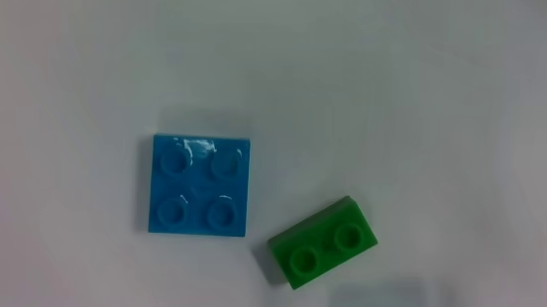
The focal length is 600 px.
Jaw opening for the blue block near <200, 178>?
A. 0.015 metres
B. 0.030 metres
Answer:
B. 0.030 metres
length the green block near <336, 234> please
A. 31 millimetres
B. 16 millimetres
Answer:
A. 31 millimetres
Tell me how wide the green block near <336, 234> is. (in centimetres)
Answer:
1.7 centimetres
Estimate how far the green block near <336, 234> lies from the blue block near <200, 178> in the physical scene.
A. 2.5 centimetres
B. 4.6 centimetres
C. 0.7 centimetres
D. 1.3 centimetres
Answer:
B. 4.6 centimetres
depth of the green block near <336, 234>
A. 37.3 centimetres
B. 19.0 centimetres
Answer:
B. 19.0 centimetres
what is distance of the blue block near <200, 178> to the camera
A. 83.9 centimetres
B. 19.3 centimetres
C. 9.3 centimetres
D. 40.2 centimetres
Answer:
B. 19.3 centimetres
